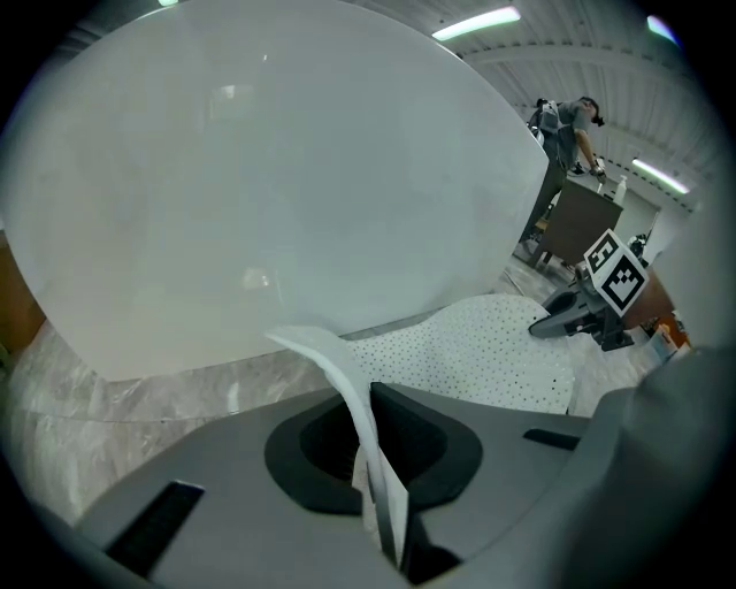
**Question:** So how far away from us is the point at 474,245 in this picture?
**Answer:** 17.5 inches

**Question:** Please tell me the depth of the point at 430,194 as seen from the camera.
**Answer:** 11.3 inches

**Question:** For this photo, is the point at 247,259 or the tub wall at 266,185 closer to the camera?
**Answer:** The tub wall at 266,185

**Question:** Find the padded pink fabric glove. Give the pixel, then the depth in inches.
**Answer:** Padded pink fabric glove not visible

